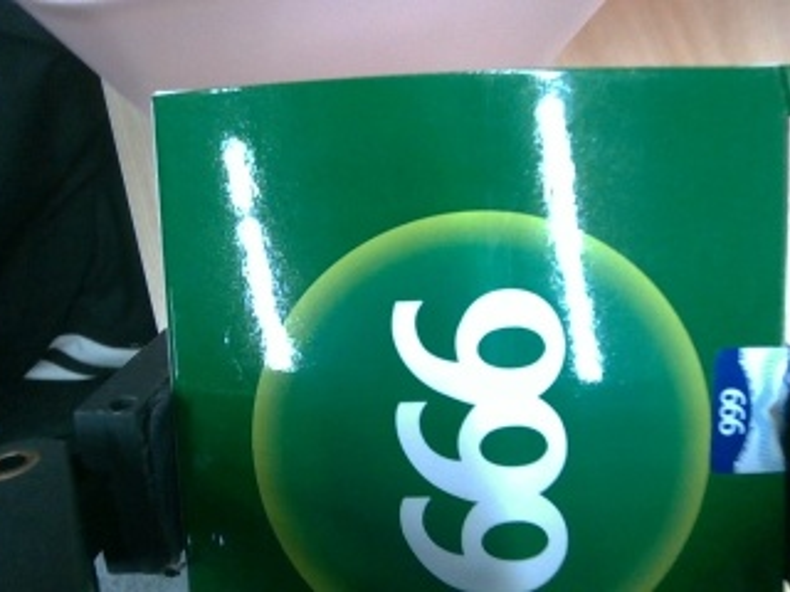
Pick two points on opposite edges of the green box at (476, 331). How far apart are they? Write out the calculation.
Physical size: about 7.7 cm
Edges: (171, 336), (781, 327)
Size in pixels = sqrt((781 - 171)^2 + (336 - 327)^2) = 610 px
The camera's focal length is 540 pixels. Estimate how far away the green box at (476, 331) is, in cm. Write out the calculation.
Distance from the camera = focal length * physical size / size in pixels = 540 * 7.7 / 610 = 6.8 cm
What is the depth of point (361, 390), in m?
0.067
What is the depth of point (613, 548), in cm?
6.9
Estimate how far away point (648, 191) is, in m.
0.064
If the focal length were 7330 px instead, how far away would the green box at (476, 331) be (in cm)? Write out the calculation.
Distance from the camera = focal length * physical size / size in pixels = 7330 * 7.7 / 610 = 92.5 cm
